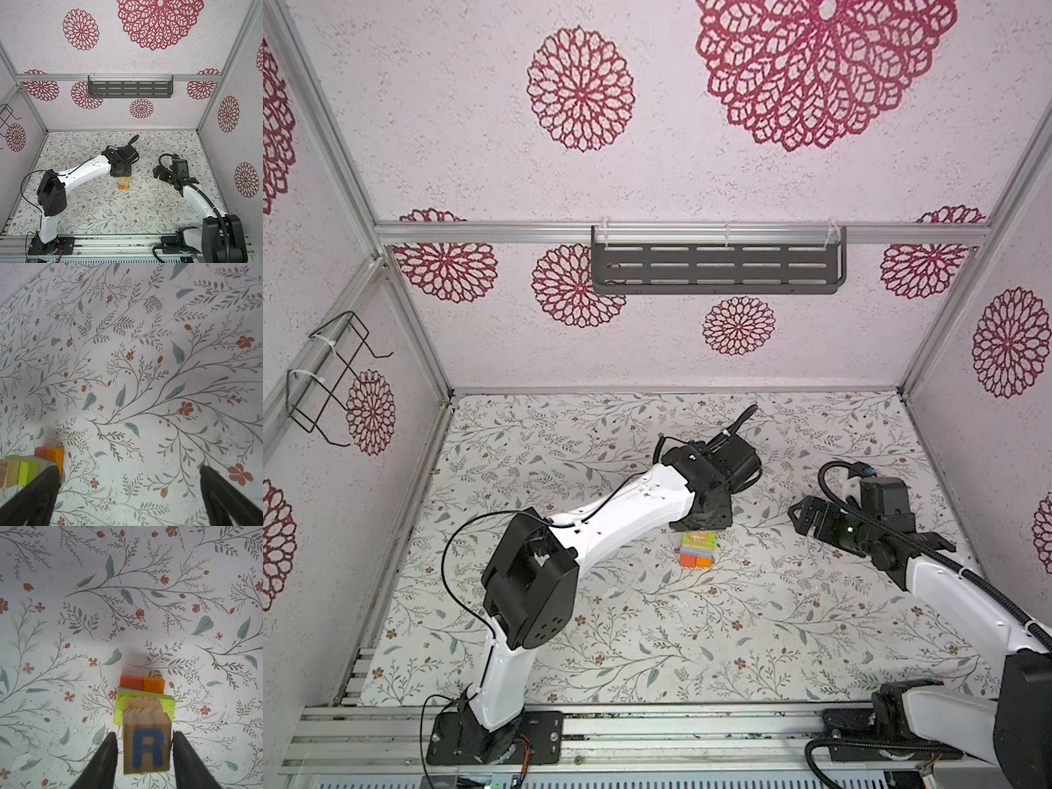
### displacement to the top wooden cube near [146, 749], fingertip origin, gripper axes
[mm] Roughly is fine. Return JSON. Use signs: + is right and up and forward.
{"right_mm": 0, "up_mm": 0, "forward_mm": -5}

